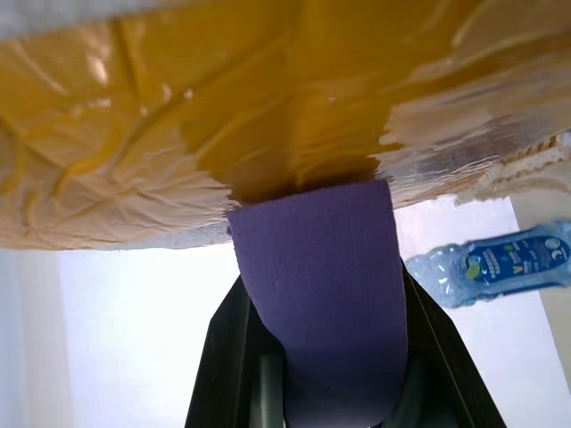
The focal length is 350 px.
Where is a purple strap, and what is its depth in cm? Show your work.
Pixel: (318, 251)
Endpoints: (264, 322), (405, 297)
Size in the image = sqrt((405 - 264)^2 + (322 - 297)^2) = 143 px
True size: about 2.5 cm
Distance = focal length * true size / size in the image = 350 * 2.5 / 143 = 6.1 cm
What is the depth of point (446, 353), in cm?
6.2
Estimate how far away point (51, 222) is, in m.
0.072
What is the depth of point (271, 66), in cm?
3.5
